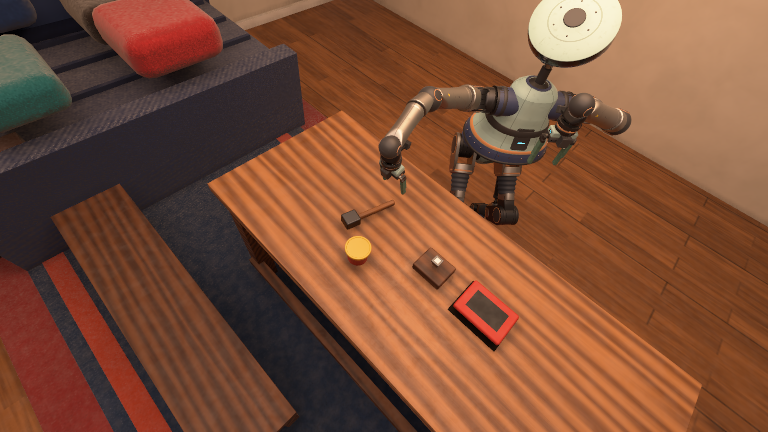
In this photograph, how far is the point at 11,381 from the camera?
1.546m

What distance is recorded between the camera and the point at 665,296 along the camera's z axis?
2.135m

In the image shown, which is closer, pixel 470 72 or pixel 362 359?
pixel 362 359

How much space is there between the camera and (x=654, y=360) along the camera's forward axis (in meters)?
1.103

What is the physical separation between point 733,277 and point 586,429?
7.205ft

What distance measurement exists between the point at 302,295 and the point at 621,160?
2.758 meters

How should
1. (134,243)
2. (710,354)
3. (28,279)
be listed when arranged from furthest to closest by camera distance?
(710,354) > (28,279) > (134,243)

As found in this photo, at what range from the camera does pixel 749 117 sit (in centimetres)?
230.0

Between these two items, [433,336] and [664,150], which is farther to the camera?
[664,150]

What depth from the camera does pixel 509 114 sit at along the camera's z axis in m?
1.374

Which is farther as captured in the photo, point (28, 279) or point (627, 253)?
point (627, 253)

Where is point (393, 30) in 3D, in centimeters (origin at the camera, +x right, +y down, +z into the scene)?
(10.2, -199.3, 364.5)

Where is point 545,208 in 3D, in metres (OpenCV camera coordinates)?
(1.165, -0.054, 2.446)

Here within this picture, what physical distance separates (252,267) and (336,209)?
2.999ft

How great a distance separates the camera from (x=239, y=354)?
1.393 m

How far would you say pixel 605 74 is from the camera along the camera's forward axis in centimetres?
275.1

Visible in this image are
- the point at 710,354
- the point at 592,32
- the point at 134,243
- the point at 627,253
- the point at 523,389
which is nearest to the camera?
the point at 523,389

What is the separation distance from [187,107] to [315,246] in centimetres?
129.4

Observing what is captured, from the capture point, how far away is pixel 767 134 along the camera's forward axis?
89.95 inches

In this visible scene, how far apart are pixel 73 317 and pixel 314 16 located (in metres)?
3.387

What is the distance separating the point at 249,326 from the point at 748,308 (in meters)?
3.031

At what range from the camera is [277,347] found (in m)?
1.721

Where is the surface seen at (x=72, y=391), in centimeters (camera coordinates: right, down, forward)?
(-141.1, 79.5, 153.6)
